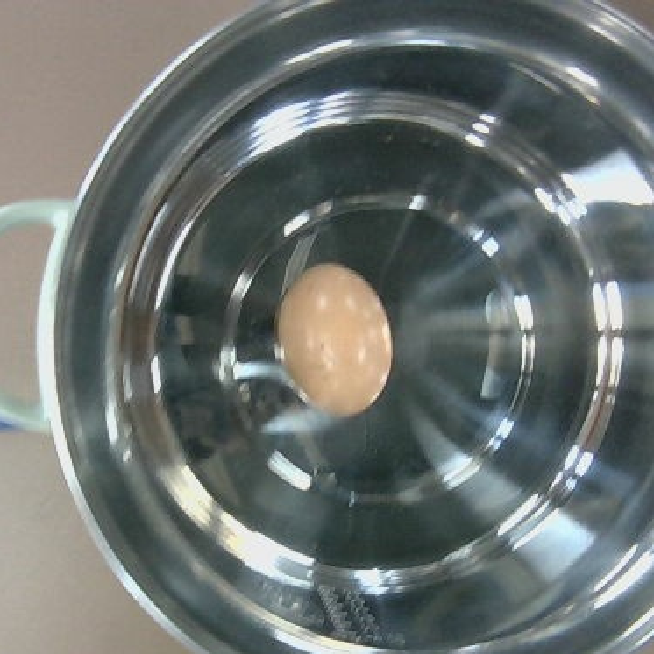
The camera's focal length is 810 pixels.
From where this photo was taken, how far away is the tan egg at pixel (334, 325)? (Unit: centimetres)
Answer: 32.3
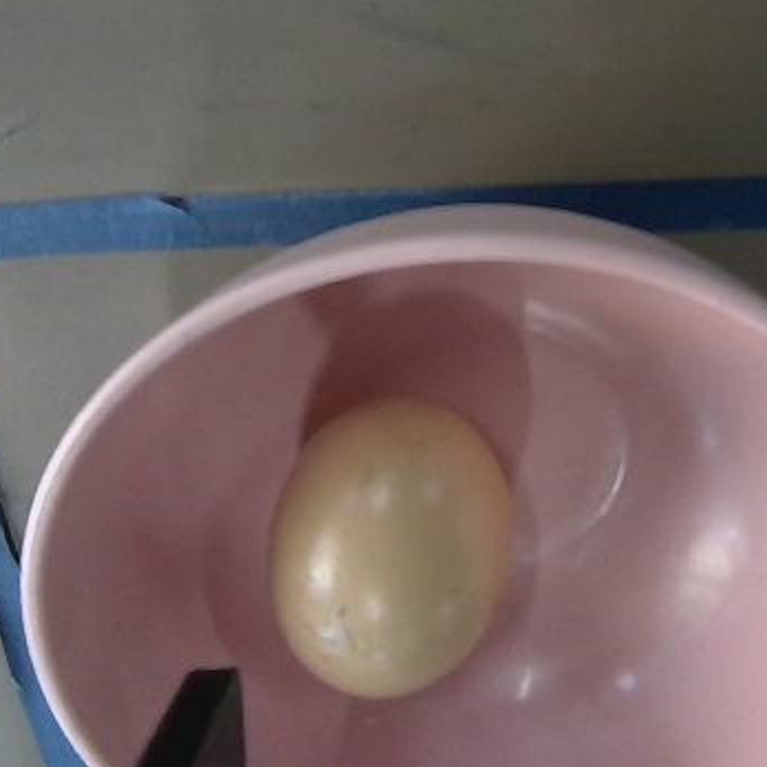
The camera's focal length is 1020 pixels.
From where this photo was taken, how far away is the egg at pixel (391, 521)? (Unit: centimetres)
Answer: 16.9
